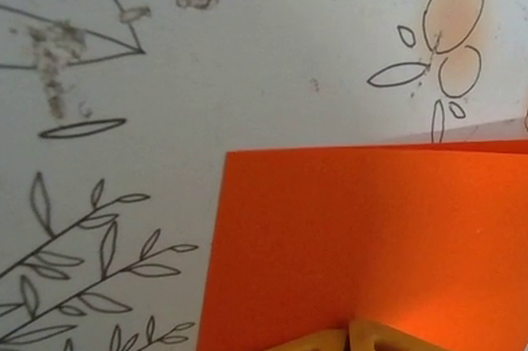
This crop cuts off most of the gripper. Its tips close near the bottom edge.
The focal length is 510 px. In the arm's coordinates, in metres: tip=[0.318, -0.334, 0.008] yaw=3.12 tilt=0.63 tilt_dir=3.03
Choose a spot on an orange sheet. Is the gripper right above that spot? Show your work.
Orange sheet: pixel (405, 242)
Going straight down, the gripper lands at: (342, 346)
Offset right in the picture ≈ 0.013 m
Offset up in the picture ≈ 0.020 m
Picture right, in the arm's axes = (cos(yaw), sin(yaw)) = (cos(3.12), sin(3.12)) = (-1.000, 0.022)
Picture up, in the arm's axes = (-sin(yaw), cos(yaw)) = (-0.022, -1.000)
Move = offset right × picture right + offset up × picture up = 0.013 × (-1.000, 0.022) + 0.020 × (-0.022, -1.000) = (-0.013, -0.020) m
Goal = tip + move = (0.318, -0.334) + (-0.013, -0.020) = (0.305, -0.354) m
Length of the move = √((-0.013)² + (-0.020)²) = 0.024 m
Lined up (within 0.02 m)? 0.024 ≥ 0.02, so no
